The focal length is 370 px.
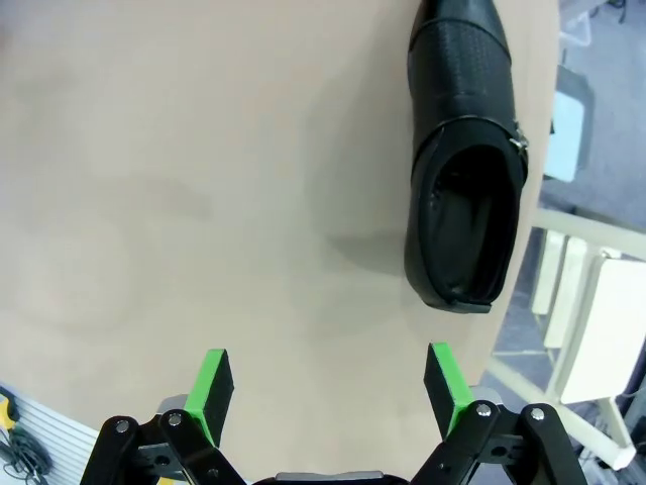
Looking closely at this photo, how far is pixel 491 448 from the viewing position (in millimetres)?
91

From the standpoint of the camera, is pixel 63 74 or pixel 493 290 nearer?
pixel 493 290

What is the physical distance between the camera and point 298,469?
0.373 m

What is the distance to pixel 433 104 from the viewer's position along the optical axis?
20.7cm

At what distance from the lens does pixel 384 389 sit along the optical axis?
1.112ft

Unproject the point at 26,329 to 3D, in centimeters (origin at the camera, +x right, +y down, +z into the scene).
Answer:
(-38.2, 10.2, 35.3)

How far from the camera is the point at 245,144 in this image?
0.288 metres

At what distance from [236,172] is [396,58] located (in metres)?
0.162

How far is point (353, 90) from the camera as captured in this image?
27.3cm

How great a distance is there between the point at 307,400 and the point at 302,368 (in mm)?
39

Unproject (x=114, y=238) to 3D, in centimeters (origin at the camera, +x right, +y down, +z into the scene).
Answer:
(-20.1, -1.2, 31.4)

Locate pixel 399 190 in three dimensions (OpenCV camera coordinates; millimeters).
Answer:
(62, -49, 291)

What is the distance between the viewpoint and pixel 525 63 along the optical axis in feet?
0.841

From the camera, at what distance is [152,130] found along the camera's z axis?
0.942 feet

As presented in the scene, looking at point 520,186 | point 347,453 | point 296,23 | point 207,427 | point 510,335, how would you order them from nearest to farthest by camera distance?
point 207,427 → point 520,186 → point 296,23 → point 347,453 → point 510,335

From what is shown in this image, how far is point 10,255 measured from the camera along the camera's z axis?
1.077ft

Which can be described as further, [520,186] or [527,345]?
[527,345]

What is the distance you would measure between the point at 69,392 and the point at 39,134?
32.1cm

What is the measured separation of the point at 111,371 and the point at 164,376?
0.239 ft

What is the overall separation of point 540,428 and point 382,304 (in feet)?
0.764

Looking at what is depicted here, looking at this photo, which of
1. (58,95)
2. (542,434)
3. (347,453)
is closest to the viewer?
(542,434)

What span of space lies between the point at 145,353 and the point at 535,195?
41.1cm

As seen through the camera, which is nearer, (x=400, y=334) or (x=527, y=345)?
(x=400, y=334)
